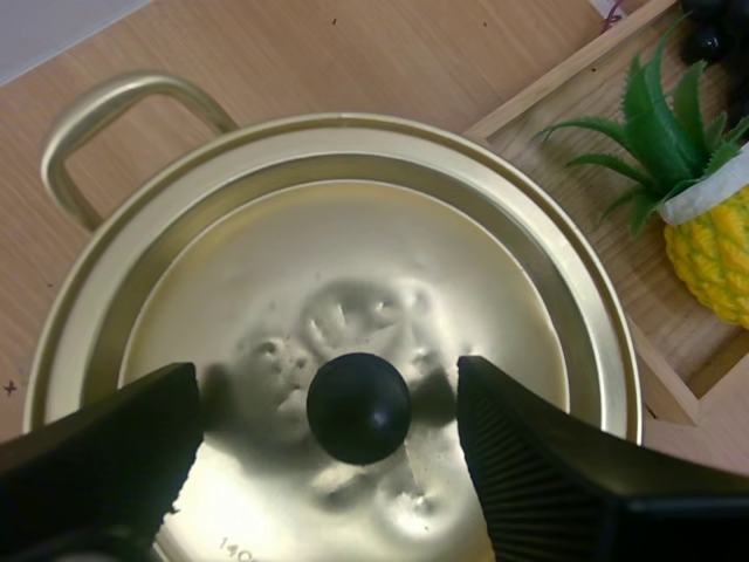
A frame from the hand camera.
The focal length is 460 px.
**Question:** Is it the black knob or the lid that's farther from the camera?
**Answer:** the lid

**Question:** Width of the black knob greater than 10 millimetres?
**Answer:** yep

